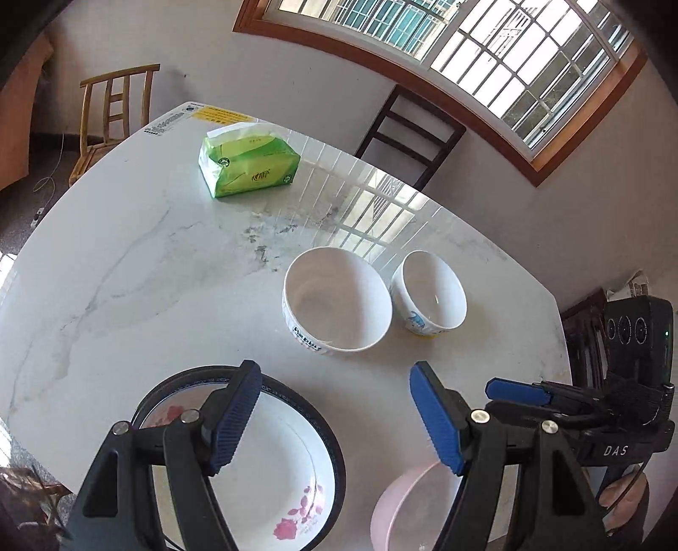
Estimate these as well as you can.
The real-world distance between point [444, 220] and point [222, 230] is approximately 46cm.
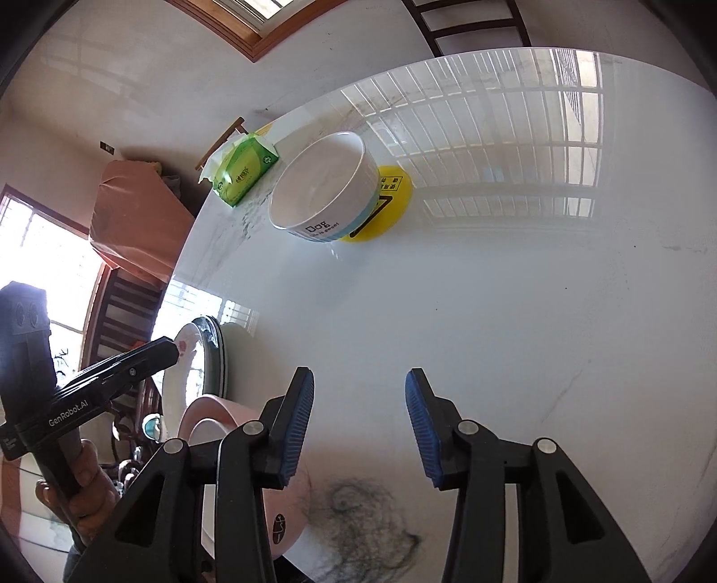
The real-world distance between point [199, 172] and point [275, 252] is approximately 204cm.
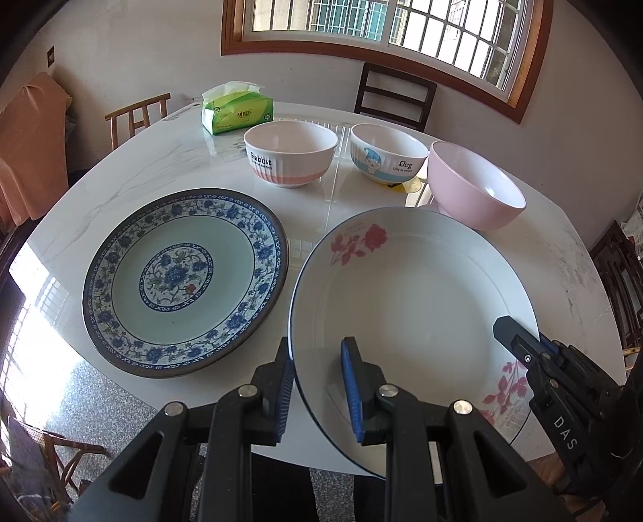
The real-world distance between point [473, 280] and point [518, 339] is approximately 6cm.
